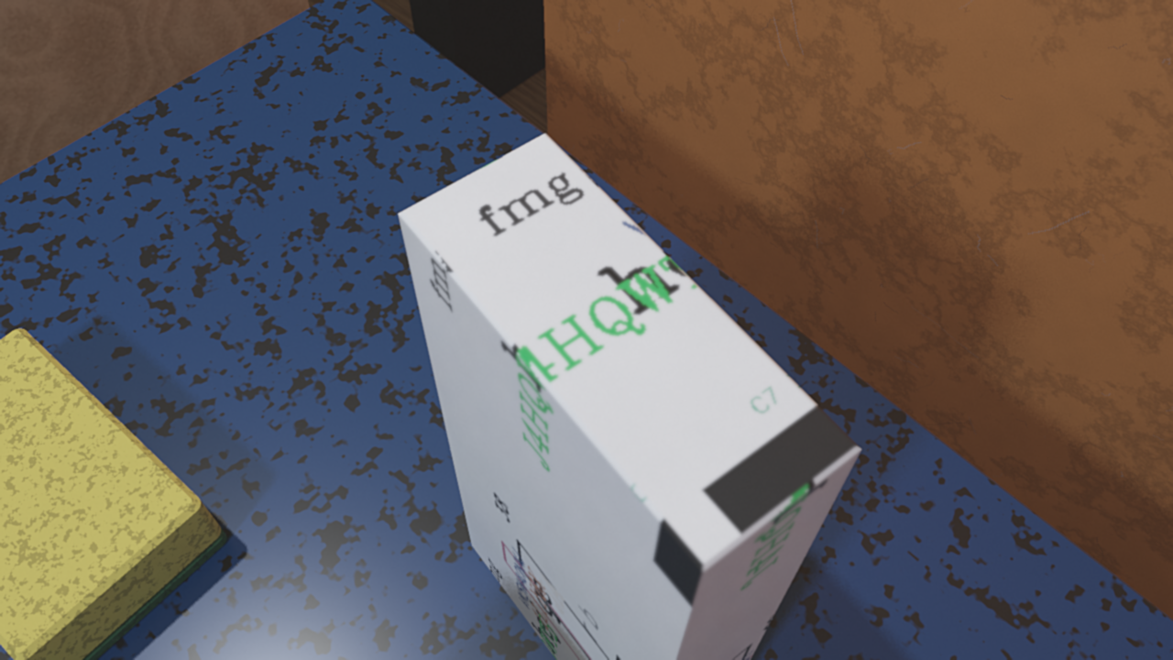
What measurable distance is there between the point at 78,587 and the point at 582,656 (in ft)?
0.519

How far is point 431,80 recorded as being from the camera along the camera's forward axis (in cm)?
48.8

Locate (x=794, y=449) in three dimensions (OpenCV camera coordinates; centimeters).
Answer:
(3.6, 2.1, 18.0)

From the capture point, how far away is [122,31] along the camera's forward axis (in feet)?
1.749

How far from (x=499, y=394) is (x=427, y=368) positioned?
190mm

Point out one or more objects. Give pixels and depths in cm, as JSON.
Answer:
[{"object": "box", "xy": [611, 421], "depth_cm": 18.3}]

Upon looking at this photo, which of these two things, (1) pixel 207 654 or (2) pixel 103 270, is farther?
(2) pixel 103 270

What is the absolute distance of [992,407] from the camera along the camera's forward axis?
58.3 cm

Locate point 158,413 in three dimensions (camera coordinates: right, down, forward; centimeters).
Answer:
(-16.2, 3.2, 39.0)

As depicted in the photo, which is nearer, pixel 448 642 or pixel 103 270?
pixel 448 642

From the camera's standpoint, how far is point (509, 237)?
205 mm

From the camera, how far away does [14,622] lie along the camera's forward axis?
313 mm

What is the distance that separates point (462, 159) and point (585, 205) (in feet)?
0.862

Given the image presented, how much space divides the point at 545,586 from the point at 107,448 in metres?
0.162

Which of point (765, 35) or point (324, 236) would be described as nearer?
point (324, 236)

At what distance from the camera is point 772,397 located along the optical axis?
186 millimetres

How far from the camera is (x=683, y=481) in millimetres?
177

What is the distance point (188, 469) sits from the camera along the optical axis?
37.8 cm
